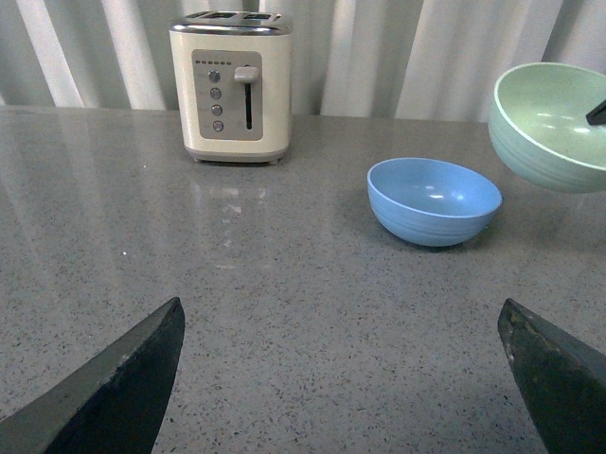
### So how far away from us is pixel (x=543, y=365) in this picture? (in cm) Leave out the unit.
8.4

### Pixel (x=302, y=233) — depth? (in cm) Leave out the unit.
40.3

### I want to know how far pixel (x=253, y=81) is from the camera. (in cm) Leave out the unit.
45.3

### Which of these two is further from the camera: pixel (x=509, y=255), pixel (x=546, y=348)?
pixel (x=509, y=255)

### So how far away from us is pixel (x=188, y=328) in this picture? (in cm) Leave out the unit.
28.4

### What depth does the camera see pixel (x=579, y=317) at? (in cm) Leave out the unit.
31.0

